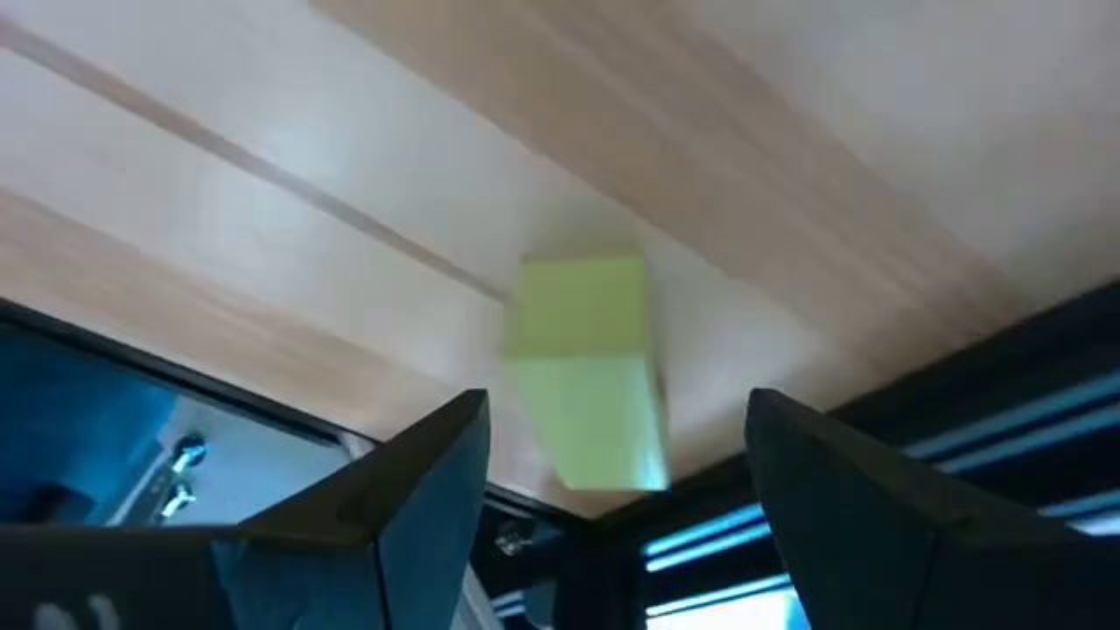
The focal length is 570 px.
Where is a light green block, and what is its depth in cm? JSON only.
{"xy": [578, 331], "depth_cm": 12.2}
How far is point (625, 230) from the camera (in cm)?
13.0
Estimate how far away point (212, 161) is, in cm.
12.8
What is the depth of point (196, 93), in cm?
11.5
